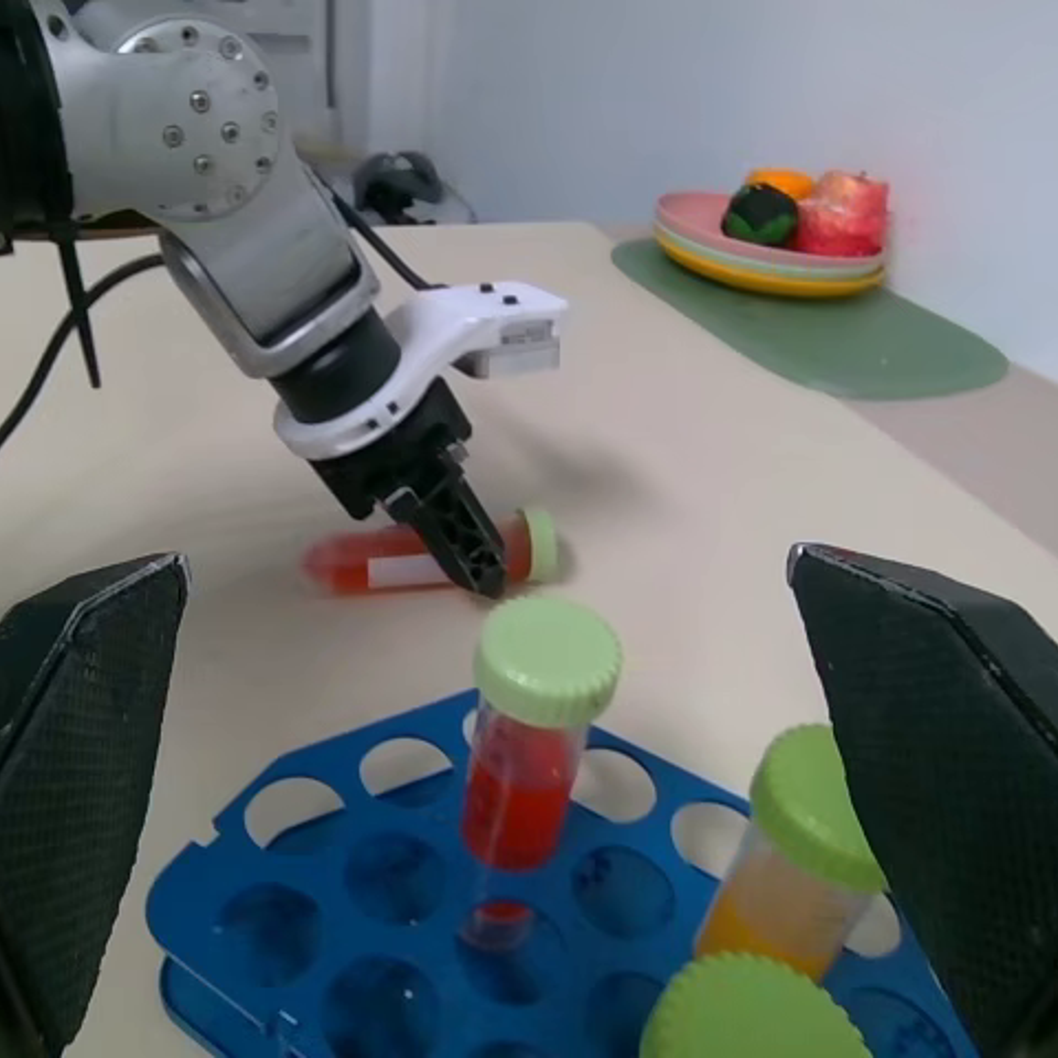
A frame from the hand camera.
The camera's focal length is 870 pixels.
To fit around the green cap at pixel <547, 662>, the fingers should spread 3 cm.
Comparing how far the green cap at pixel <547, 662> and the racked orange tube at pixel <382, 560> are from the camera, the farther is the racked orange tube.
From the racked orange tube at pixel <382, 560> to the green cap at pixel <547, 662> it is 18 cm.
